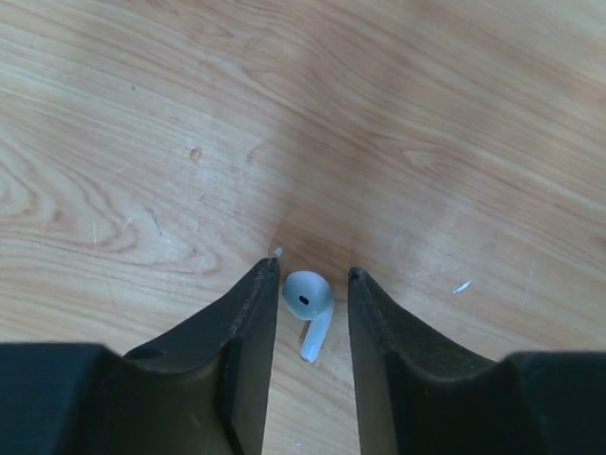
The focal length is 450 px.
The real-world distance between point (x=352, y=102) and point (x=283, y=110) is approximately 21 mm.
The estimated depth of the white earbud located at (x=307, y=305) from the camera is 150 mm.
The distance separating point (x=24, y=70) and the white earbud located at (x=307, y=305) is roughly 116 mm.
In the real scene, point (x=394, y=276) and point (x=284, y=29) are separated by 87 mm, point to point.
Point (x=284, y=29) appears at a camera distance of 132 mm.
Along the camera's viewing axis, point (x=224, y=36) is 133 mm out.
From the viewpoint of this photo, point (x=269, y=261) is 145 mm away.
